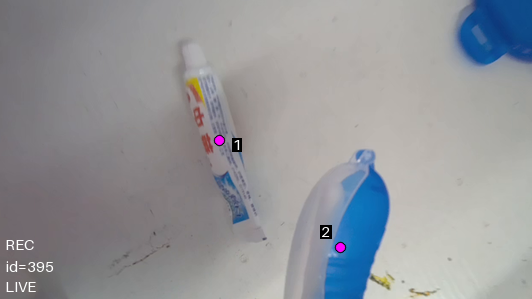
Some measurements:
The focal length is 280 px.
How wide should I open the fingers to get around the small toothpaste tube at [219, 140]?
1.9 centimetres.
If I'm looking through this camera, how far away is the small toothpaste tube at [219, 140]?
16.0 centimetres.
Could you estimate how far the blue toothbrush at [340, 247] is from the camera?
8.6 centimetres.
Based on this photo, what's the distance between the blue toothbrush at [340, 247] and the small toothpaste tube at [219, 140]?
10.2 centimetres.
